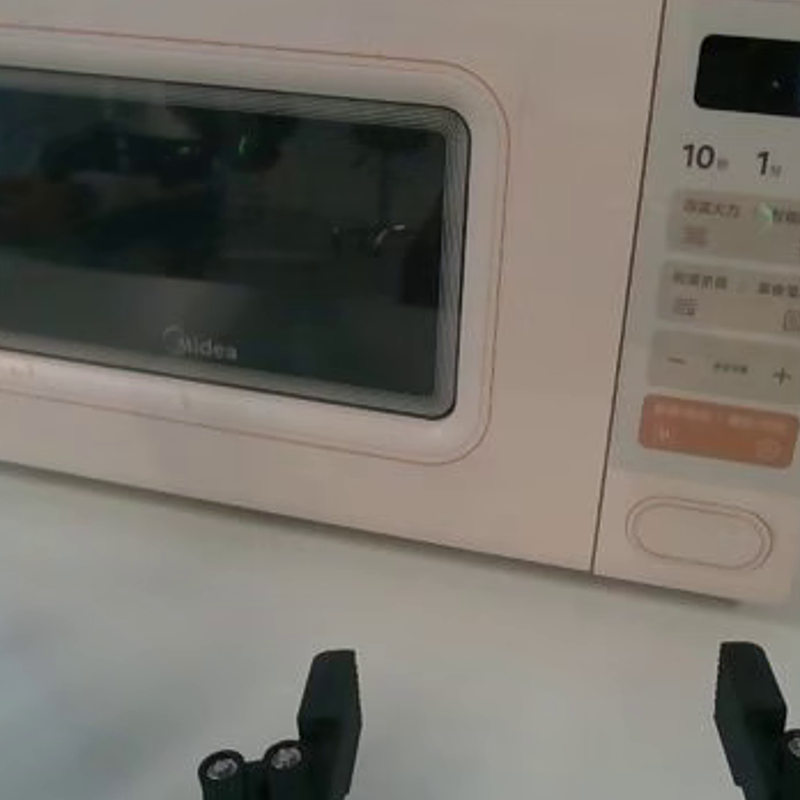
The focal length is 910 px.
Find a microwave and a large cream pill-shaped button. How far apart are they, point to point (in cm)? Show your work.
Microwave: pixel (458, 247), depth ≈ 35.0 cm
Large cream pill-shaped button: pixel (667, 527), depth ≈ 37.0 cm
Offset in the image plane ≈ 14.0 cm
Depth offset = 37.0 − 35.0 = 2.0 cm
Distance = √(offset in the image plane² + depth offset²) = √(14.0² + 2.0²) = 14.1 cm
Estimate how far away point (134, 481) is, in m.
0.425
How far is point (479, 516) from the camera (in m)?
0.388
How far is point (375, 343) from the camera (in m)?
0.374
